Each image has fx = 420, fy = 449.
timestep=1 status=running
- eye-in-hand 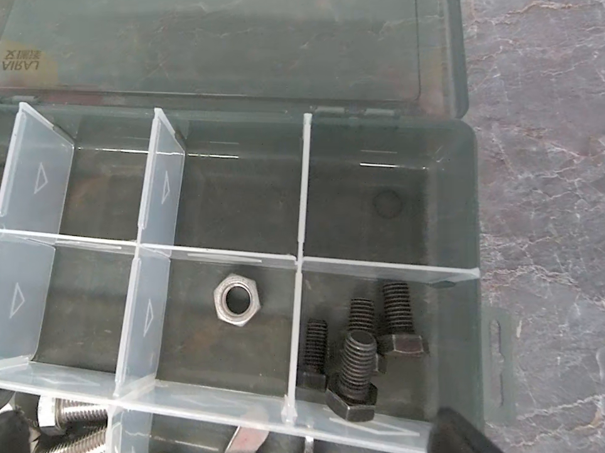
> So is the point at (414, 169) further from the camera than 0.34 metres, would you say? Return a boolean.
false
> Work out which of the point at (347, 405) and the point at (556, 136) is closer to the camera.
The point at (347, 405) is the nearer one.
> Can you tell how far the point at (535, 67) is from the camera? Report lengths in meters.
0.266 metres, roughly.
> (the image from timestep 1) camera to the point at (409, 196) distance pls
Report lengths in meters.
Roughly 0.247 metres from the viewpoint.
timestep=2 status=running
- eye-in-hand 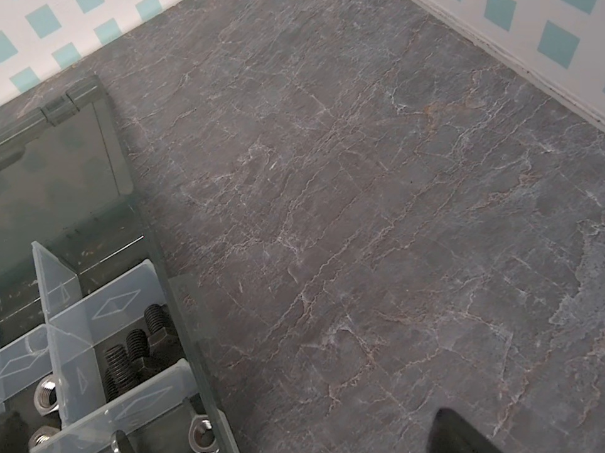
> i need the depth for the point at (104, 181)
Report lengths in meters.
Roughly 0.362 metres.
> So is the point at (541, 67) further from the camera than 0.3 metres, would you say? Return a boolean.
true
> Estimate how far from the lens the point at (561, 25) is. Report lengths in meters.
Around 0.361 metres.
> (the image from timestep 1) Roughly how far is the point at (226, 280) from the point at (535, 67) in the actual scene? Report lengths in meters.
approx 0.211 metres
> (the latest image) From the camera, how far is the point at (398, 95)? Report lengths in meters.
0.360 metres.
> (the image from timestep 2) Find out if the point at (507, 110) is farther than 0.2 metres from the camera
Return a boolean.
true
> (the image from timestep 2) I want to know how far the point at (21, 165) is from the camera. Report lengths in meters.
0.384 metres from the camera.
